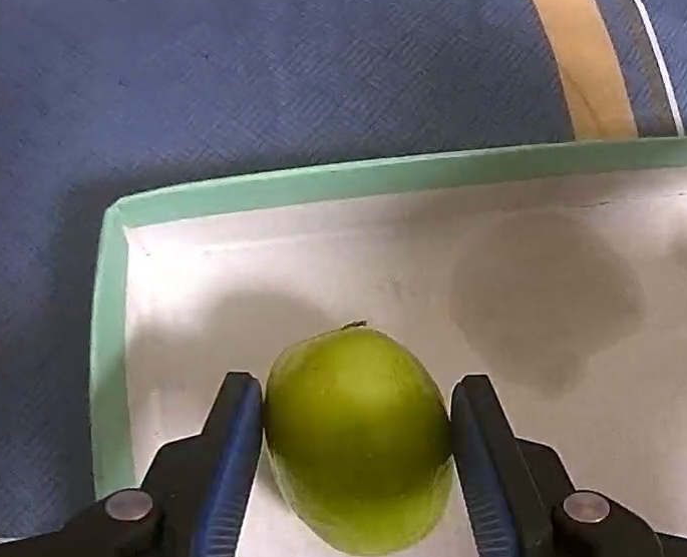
**Depth to the blue checked tablecloth at (239, 23), please.
[A] 0.030 m [B] 0.181 m [C] 0.100 m [D] 0.055 m**
B

**How do the surface at (376, 70) and the smooth round green fruit at (358, 444) compare, which is closer to the camera?
[A] the surface at (376, 70) [B] the smooth round green fruit at (358, 444)**
B

**Is the surface at (225, 458) at a shallower depth than the surface at (429, 87)?
[A] No [B] Yes**
B

**How much is the distance from the blue checked tablecloth at (239, 23) to the surface at (306, 141)?
[A] 0.029 m [B] 0.049 m**
B

**Report the depth value at the surface at (306, 141).
[A] 0.098 m [B] 0.171 m [C] 0.297 m [D] 0.056 m**
B

**From the camera's point of view, is the surface at (469, 290) more than 0.22 m away?
[A] Yes [B] No**
B

**How much distance separates the camera from the surface at (532, 308)?
[A] 0.243 m [B] 0.164 m**
B

